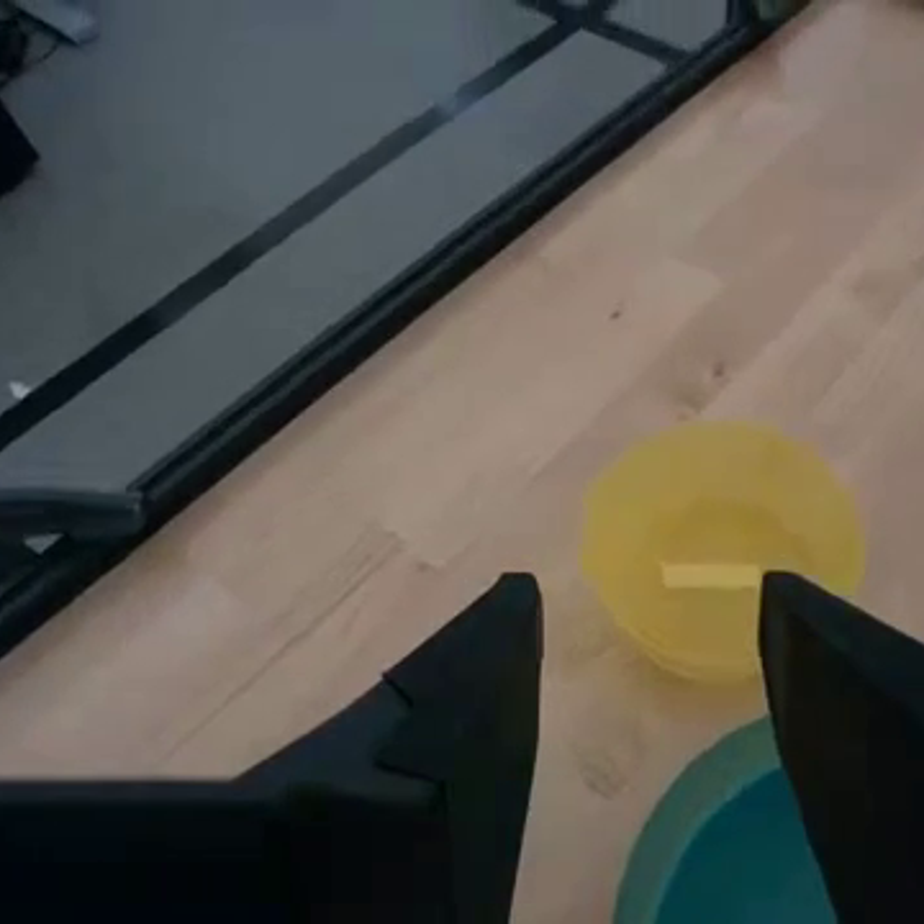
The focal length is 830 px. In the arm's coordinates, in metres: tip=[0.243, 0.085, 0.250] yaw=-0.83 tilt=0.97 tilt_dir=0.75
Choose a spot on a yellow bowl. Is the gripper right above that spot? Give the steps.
Yellow bowl: pixel (725, 545)
Where the gripper would land: (619, 911)
Gap right in the image ≈ 0.055 m
Gap up in the image ≈ 0.156 m
Image right, in the arm's axes = (cos(yaw), sin(yaw)) = (cos(-0.83), sin(-0.83)) = (0.675, -0.738)
Image up, in the arm's axes = (-sin(yaw), cos(yaw)) = (0.738, 0.675)
Move = gap right × image right + gap up × image up = 0.055 × (0.675, -0.738) + 0.156 × (0.738, 0.675) = (0.152, 0.065) m
New position = tip + move = (0.243, 0.085) + (0.152, 0.065) = (0.395, 0.150) m
Length of the move = √(0.152² + 0.065²) = 0.165 m
Lined up (within 0.02 m)? 0.165 ≥ 0.02, so no
